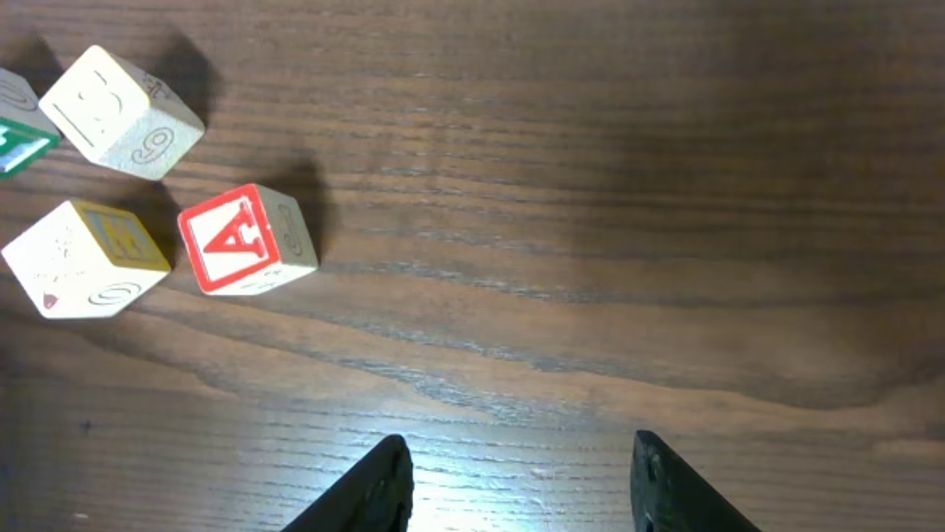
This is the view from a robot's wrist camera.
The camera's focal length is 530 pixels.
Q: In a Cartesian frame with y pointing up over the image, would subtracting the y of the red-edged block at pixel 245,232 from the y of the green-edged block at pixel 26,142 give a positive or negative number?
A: positive
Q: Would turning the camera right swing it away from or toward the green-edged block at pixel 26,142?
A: away from
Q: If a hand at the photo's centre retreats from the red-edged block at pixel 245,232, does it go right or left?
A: right
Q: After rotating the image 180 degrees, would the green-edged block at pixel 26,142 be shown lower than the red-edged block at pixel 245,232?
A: yes
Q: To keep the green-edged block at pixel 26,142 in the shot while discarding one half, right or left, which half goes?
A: right
